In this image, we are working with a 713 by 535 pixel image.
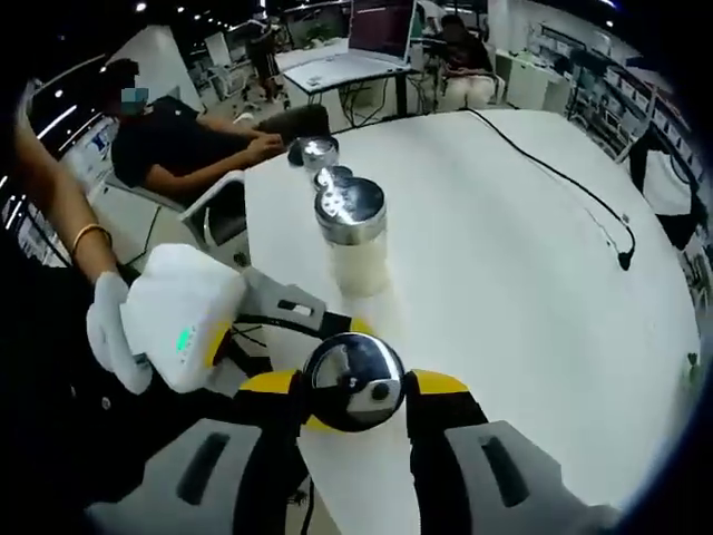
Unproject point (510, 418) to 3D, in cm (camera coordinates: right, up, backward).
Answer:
(16.7, -16.1, -16.7)

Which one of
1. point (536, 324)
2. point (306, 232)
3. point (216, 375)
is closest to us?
point (216, 375)

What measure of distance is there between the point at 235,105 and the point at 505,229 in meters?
4.578

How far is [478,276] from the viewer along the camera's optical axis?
0.837ft

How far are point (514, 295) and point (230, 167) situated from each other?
0.790 meters

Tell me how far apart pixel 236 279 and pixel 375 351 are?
0.081 metres

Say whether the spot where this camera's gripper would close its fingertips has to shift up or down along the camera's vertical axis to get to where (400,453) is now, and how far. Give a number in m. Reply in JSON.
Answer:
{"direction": "down", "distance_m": 0.126}

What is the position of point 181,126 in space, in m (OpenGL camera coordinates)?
(-0.647, 0.528, -0.581)

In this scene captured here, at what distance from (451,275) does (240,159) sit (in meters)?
0.708

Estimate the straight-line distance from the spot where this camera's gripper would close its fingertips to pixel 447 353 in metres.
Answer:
0.129

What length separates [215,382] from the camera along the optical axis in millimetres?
127

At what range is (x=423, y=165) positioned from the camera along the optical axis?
0.369 m

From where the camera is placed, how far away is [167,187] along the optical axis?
568 millimetres

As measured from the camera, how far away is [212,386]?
12.6cm

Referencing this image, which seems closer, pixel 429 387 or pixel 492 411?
pixel 429 387

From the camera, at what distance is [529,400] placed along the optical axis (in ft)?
0.561

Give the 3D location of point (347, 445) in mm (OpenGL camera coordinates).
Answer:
(-6, -176, -182)

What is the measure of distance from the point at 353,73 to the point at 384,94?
174.8cm

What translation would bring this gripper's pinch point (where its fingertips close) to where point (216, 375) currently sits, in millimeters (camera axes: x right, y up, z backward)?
(-105, -18, 0)

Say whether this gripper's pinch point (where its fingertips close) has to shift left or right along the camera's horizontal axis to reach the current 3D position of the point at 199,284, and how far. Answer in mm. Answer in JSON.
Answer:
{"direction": "left", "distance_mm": 81}

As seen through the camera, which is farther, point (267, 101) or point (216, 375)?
point (267, 101)

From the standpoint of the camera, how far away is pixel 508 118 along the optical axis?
46.6cm

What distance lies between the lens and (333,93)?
4.996 feet

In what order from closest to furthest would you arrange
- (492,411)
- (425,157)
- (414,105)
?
(492,411) < (425,157) < (414,105)

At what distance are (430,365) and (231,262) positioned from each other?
1392 mm

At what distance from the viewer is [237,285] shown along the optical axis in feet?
0.375

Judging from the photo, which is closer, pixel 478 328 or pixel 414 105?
pixel 478 328
